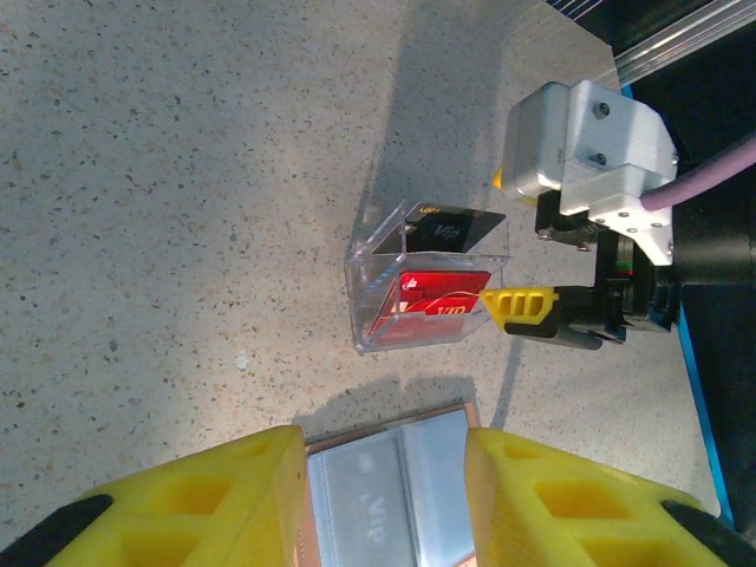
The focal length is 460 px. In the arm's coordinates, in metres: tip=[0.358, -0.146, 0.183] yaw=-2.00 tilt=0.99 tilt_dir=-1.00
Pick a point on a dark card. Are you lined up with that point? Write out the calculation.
Dark card: pixel (437, 227)
Going straight down, the gripper lands at: (158, 435)
Error right in the image ≈ 0.139 m
Error up in the image ≈ 0.131 m
Image right, in the arm's axes = (cos(yaw), sin(yaw)) = (cos(-2.00), sin(-2.00)) = (-0.416, -0.909)
Image up, in the arm's axes = (-sin(yaw), cos(yaw)) = (0.909, -0.416)
Move = error right × image right + error up × image up = 0.139 × (-0.416, -0.909) + 0.131 × (0.909, -0.416) = (0.061, -0.181) m
Target = tip + move = (0.358, -0.146) + (0.061, -0.181) = (0.419, -0.327) m
Length of the move = √(0.061² + (-0.181)²) = 0.191 m
Lined up (within 0.02 m)? 0.191 ≥ 0.02, so no
